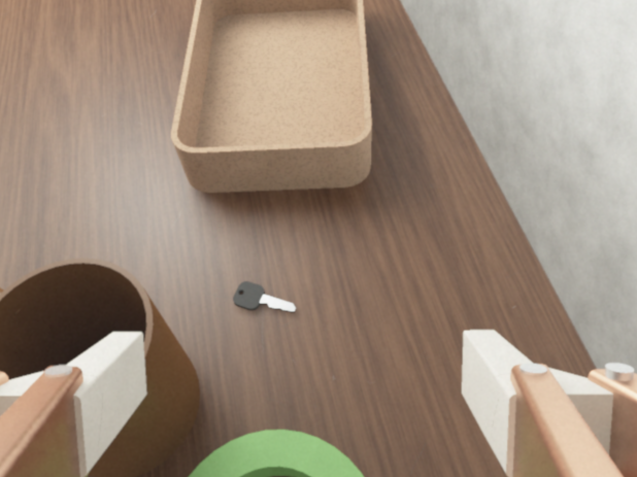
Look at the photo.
Out of point (x=17, y=328) and the key near (x=258, y=298), the one further from the camera is the key near (x=258, y=298).
The distance from the camera to the mug near (x=74, y=322) is 0.347 meters.
Measured from the camera, the tray near (x=275, y=82) is 0.515 meters away.
The depth at point (x=133, y=451) is 0.309 meters.
Seen from the camera, point (x=163, y=335) lies at a depth of 0.298 meters.
The real-world distance between the tray near (x=275, y=82) and point (x=21, y=291) is approximately 0.294 meters.
Looking through the camera, point (x=128, y=71) is about 0.540 meters away.
